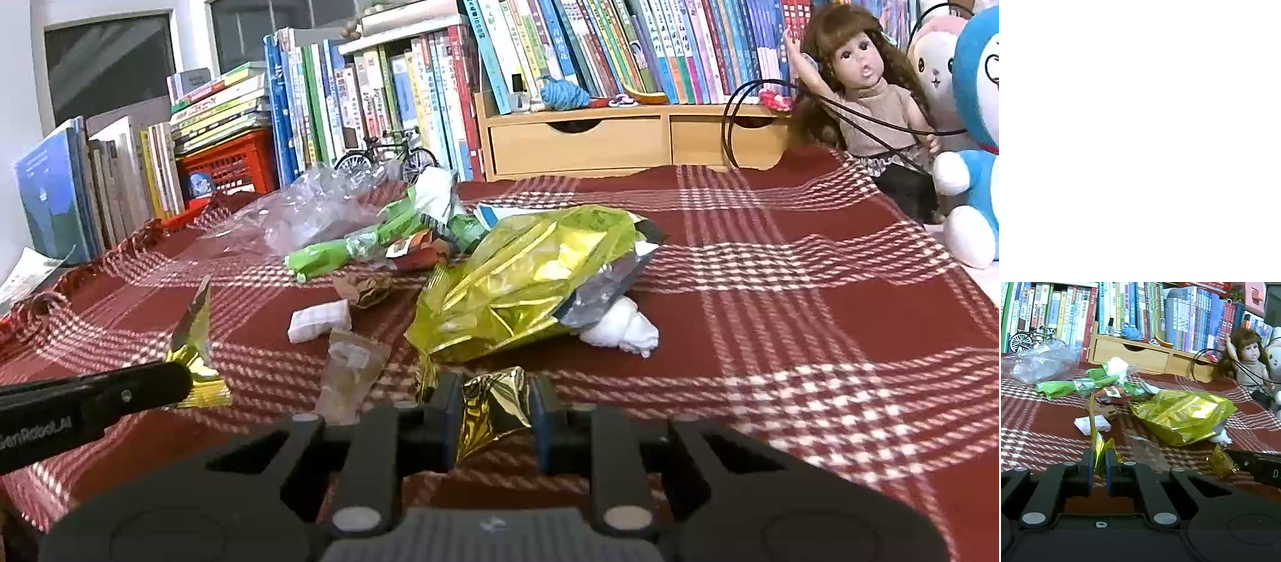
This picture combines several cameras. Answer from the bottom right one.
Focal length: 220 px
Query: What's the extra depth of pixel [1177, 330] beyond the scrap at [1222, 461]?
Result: about 17.5in
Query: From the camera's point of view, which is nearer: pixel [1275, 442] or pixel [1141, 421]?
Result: pixel [1141, 421]
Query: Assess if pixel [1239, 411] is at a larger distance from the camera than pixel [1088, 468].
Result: yes
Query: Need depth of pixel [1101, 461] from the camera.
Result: about 5.3in
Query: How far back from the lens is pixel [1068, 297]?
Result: about 22.2in
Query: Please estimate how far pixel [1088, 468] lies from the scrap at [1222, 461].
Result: about 6.8in
